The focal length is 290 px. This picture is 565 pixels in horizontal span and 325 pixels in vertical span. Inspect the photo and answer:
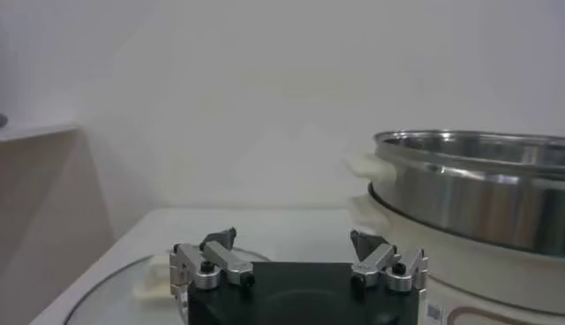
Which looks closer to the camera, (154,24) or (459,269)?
(459,269)

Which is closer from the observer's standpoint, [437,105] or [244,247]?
[244,247]

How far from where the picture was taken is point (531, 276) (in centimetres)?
23.4

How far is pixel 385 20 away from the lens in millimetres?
616

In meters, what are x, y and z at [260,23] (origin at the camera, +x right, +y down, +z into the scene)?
(-0.046, -0.303, 0.612)

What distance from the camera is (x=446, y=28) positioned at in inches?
24.45

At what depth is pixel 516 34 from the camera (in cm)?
62.2

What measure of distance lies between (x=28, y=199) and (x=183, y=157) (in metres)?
0.400

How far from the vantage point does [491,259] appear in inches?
9.80

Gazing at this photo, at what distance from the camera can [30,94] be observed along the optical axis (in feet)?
2.100

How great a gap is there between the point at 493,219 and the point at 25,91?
2.855 ft

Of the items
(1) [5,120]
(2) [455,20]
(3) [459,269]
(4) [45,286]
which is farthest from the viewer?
(4) [45,286]

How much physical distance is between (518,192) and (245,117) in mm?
524

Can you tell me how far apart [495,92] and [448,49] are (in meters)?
0.149

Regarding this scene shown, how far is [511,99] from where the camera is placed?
653 mm

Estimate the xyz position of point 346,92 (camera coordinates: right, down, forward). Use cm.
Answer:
(14.3, -16.7, 65.0)

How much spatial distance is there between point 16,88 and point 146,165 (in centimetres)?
31.8

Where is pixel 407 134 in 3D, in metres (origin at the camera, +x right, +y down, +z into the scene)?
(0.200, -0.052, 0.465)

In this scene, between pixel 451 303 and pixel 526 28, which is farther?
pixel 526 28

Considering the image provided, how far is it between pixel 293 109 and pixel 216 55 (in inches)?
7.95

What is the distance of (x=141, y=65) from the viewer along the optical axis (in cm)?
62.8

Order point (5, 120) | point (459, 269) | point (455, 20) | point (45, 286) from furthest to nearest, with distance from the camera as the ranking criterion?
point (45, 286)
point (455, 20)
point (5, 120)
point (459, 269)

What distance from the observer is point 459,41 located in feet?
2.057
